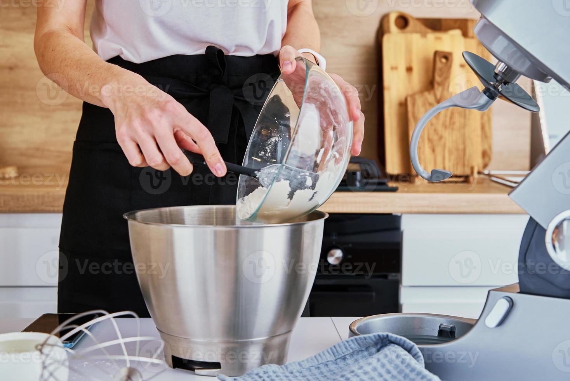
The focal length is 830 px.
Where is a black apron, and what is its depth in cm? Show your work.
Position in the image: (148, 187)
Endpoints: (58, 308), (237, 57)
Apparent size = sqrt((237 - 58)^2 + (308 - 57)^2) = 308 px
True size ≈ 50.6 cm
Depth = focal length * true size / apparent size = 830 * 50.6 / 308 = 136.4 cm
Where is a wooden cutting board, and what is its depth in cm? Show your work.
Position in the image: (418, 77)
Endpoints: (411, 173), (431, 19)
Apparent size = sqrt((431 - 411)^2 + (173 - 19)^2) = 155 px
True size ≈ 41.4 cm
Depth = focal length * true size / apparent size = 830 * 41.4 / 155 = 221.7 cm
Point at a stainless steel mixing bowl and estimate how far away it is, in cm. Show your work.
Position in the image: (223, 284)
Endpoints: (132, 256), (302, 306)
Apparent size = sqrt((302 - 132)^2 + (306 - 256)^2) = 177 px
True size ≈ 20.1 cm
Depth = focal length * true size / apparent size = 830 * 20.1 / 177 = 94.3 cm
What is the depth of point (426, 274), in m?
1.88
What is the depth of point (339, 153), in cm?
102.1
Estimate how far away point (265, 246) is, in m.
0.94
